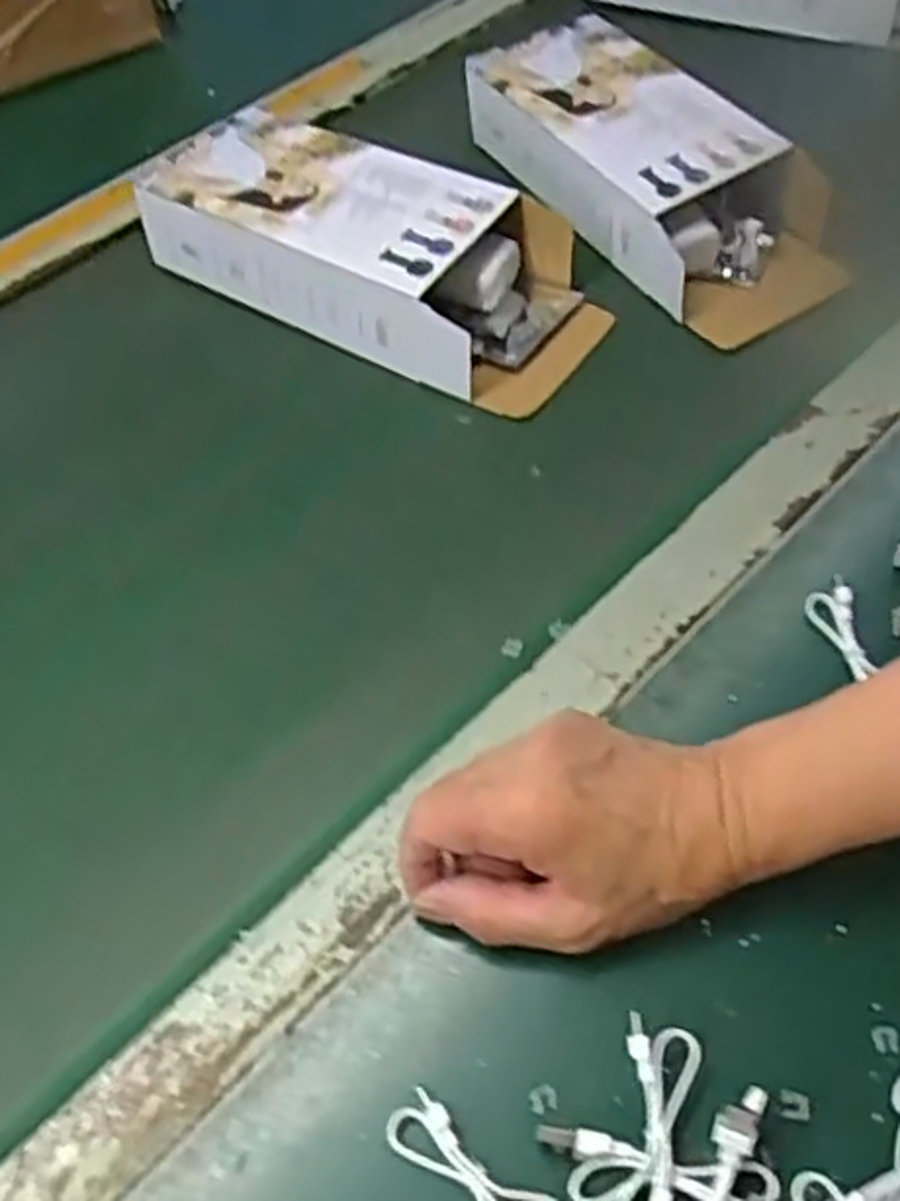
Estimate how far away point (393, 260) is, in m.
0.582
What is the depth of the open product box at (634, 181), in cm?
64.5
